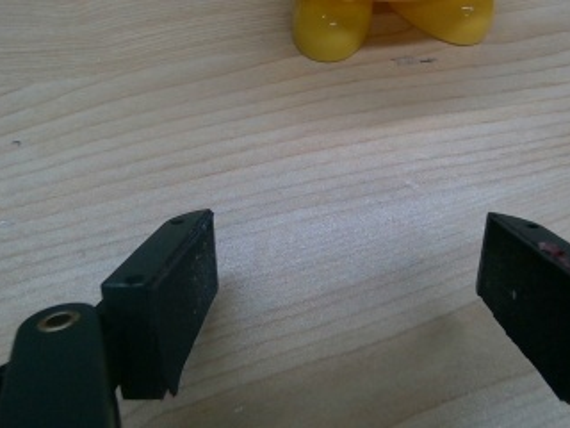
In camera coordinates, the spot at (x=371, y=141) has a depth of 13.7 centimetres.
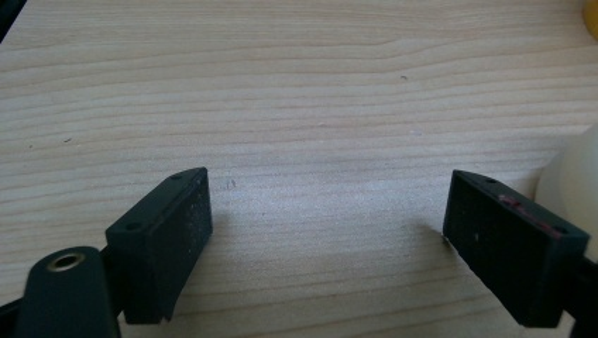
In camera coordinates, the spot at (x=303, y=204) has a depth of 10.7 centimetres.
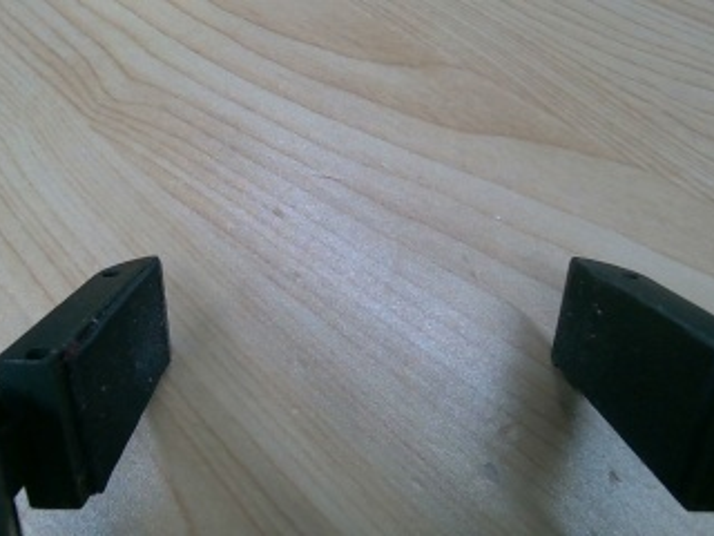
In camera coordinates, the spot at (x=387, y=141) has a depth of 12.8 centimetres.
